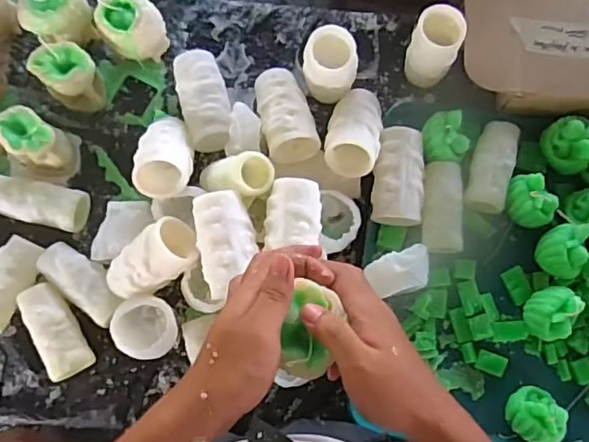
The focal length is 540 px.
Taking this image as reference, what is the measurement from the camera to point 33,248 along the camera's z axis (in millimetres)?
689

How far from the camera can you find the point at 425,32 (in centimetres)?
66.1

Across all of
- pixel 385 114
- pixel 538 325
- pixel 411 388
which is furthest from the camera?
pixel 385 114

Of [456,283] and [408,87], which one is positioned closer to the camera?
[456,283]

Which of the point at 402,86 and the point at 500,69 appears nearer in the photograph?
the point at 500,69

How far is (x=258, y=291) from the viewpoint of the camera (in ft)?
1.25

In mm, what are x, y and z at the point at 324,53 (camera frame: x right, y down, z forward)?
(38, -195, 651)

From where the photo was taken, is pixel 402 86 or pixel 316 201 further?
pixel 402 86

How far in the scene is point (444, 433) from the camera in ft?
1.17

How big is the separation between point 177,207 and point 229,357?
370 mm

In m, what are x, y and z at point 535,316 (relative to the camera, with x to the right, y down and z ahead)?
(0.293, 0.116, 0.631)

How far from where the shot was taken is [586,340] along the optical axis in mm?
659

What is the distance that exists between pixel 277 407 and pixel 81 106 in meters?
0.47

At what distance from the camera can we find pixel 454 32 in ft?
2.15

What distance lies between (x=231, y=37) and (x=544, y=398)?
0.63 metres

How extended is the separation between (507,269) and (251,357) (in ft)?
1.46

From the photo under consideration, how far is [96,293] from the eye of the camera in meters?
0.67

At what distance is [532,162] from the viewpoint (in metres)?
0.71

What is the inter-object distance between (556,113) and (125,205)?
555 millimetres

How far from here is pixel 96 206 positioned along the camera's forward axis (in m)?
0.74

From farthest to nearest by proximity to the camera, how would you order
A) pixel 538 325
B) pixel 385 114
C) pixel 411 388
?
pixel 385 114
pixel 538 325
pixel 411 388

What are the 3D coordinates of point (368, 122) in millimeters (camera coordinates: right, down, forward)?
(92, -119, 667)
